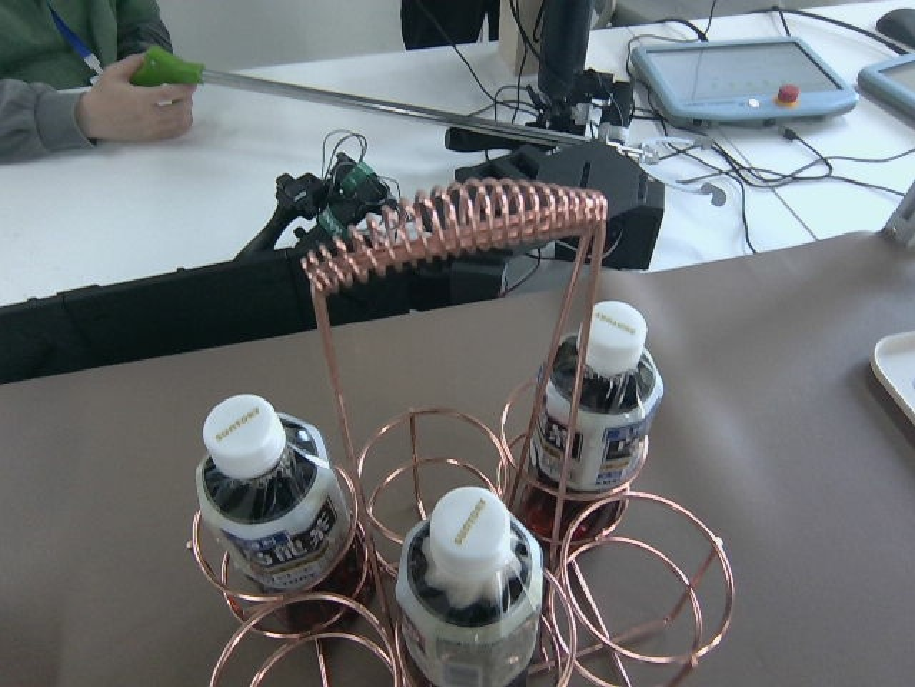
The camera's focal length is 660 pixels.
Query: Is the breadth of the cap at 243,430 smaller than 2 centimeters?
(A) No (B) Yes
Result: (A) No
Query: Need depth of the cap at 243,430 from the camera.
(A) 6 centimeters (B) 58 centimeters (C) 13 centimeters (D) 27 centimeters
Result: (D) 27 centimeters
